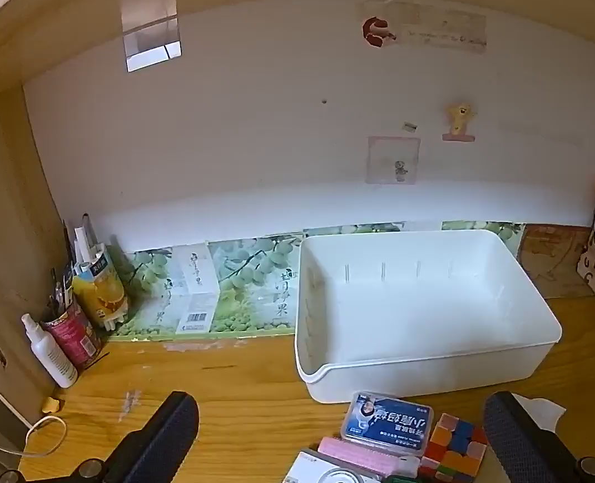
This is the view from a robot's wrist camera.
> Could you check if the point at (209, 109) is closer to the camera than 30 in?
Yes
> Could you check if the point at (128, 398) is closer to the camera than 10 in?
No
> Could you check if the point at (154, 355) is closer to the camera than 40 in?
Yes
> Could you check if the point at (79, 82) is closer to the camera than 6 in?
No
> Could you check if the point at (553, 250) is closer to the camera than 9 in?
No
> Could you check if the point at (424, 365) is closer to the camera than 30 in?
Yes
